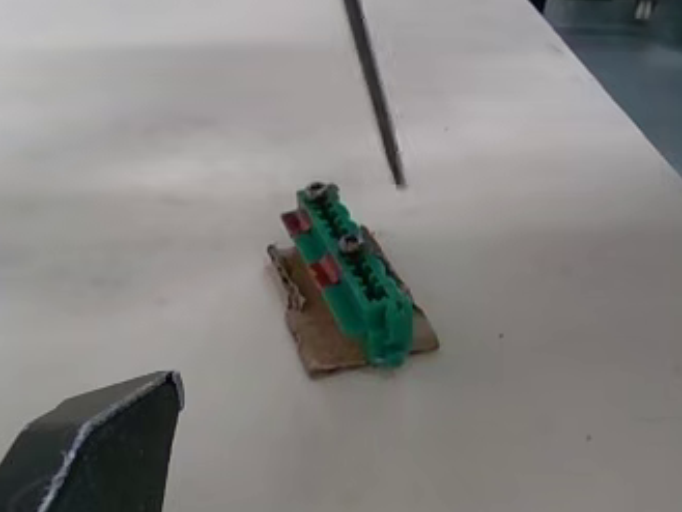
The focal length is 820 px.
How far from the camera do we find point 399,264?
0.602 feet

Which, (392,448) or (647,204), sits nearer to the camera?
(392,448)

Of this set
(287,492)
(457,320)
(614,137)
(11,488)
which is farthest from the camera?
(614,137)

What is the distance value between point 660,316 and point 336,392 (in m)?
0.07

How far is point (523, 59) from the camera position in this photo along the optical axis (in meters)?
0.27

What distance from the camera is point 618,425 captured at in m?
0.14

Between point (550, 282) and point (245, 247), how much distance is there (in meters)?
0.07

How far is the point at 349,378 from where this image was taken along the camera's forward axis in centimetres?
15.6

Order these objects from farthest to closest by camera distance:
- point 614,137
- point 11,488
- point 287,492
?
point 614,137 → point 287,492 → point 11,488

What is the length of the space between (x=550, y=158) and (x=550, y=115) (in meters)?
0.02

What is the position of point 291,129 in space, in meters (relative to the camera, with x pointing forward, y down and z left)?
(0.231, -0.034, 0.013)

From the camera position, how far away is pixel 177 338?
16.7 cm

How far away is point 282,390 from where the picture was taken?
155mm

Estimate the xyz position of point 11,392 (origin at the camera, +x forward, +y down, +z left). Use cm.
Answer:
(15.6, 2.6, 6.2)

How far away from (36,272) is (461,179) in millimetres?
103

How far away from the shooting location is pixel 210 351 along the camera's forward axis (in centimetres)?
16.4

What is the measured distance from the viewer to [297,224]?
0.603ft

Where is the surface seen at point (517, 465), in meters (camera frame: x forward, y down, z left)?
(0.138, 0.036, -0.031)

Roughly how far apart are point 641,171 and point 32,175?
0.515 ft

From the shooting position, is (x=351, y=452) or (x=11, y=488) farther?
(x=351, y=452)

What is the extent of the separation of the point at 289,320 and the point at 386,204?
47 mm

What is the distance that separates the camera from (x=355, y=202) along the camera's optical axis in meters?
0.20

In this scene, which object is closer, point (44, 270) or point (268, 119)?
point (44, 270)
